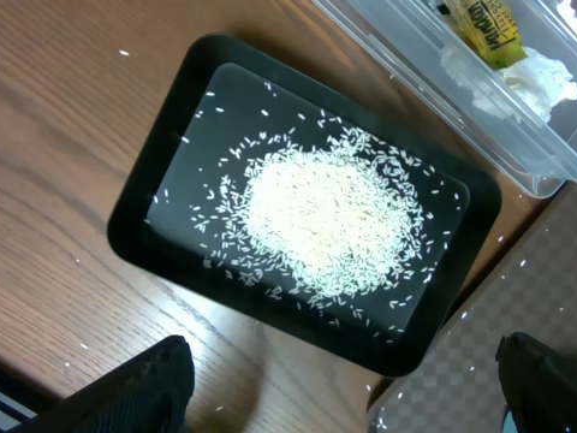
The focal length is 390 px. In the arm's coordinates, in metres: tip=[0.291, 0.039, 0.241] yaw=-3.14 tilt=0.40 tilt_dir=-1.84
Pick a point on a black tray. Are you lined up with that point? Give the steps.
Black tray: pixel (379, 337)
Going straight down, the gripper lands at: (308, 235)
Gap right in the image: about 0.065 m
Gap up in the image: about -0.095 m
Image right, in the arm's axes = (cos(yaw), sin(yaw)) = (cos(-3.14), sin(-3.14)) = (-1.000, -0.002)
Image up, in the arm's axes = (-sin(yaw), cos(yaw)) = (0.002, -1.000)
Move = gap right * image right + gap up * image up = 0.065 * (-1.000, -0.002) + (-0.095) * (0.002, -1.000) = (-0.065, 0.095) m
New position = tip + move = (0.291, 0.039) + (-0.065, 0.095) = (0.226, 0.134) m
Length of the move = sqrt((-0.065)^2 + 0.095^2) = 0.115 m
Lined up (within 0.02 m)? 0.115 >= 0.02, so no
